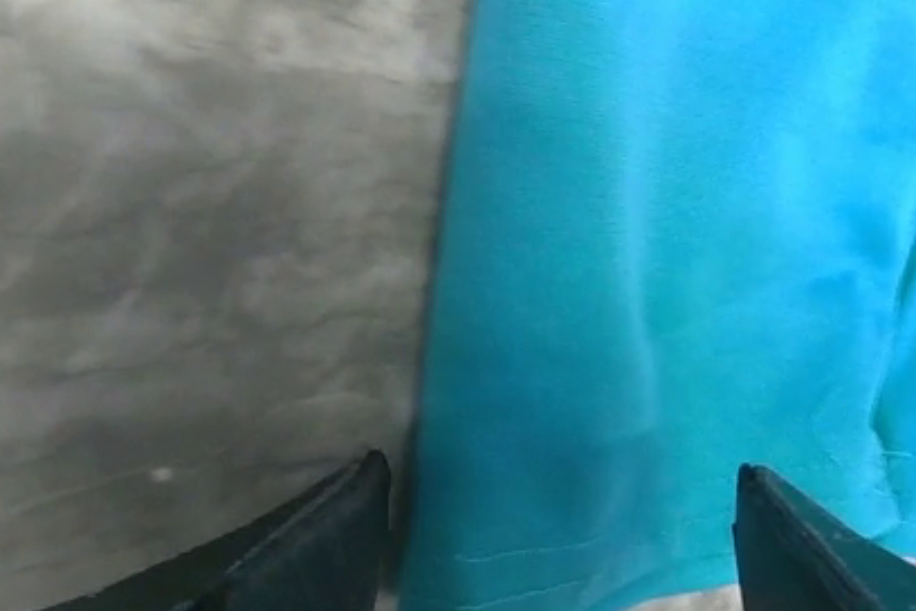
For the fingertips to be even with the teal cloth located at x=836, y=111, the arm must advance 7.4 centimeters.
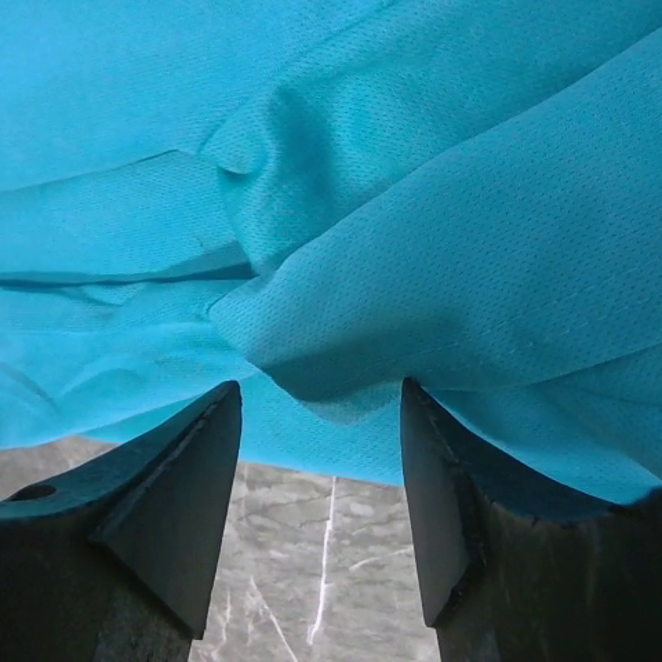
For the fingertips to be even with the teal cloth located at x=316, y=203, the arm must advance 3.6 centimeters.
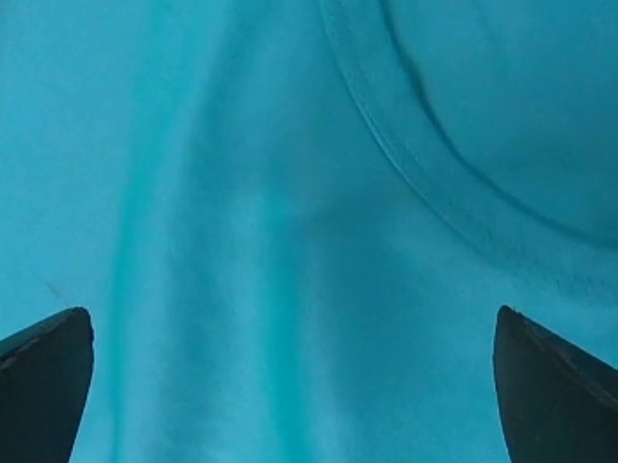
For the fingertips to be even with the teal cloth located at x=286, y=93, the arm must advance 6.3 centimeters.
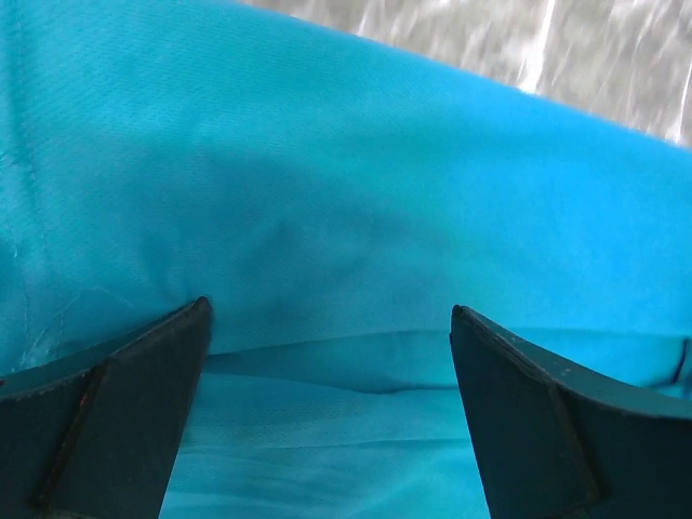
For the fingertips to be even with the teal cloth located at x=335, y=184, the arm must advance 4.9 centimeters.
